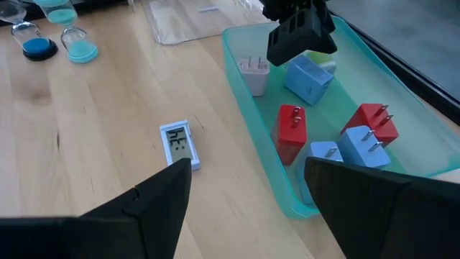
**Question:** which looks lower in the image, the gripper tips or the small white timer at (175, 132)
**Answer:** the gripper tips

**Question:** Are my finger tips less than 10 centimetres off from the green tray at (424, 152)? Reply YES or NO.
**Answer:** NO

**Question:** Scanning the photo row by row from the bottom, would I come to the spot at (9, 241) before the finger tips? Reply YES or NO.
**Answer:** YES

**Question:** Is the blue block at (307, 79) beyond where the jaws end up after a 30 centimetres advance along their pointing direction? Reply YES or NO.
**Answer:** NO

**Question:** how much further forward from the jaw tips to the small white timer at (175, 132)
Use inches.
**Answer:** 6.7

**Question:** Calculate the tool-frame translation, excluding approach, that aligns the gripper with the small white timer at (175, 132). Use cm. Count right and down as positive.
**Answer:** -7.8, 4.8

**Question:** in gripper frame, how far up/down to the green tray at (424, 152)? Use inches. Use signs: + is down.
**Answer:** 2.6

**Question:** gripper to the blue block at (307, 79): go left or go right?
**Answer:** right

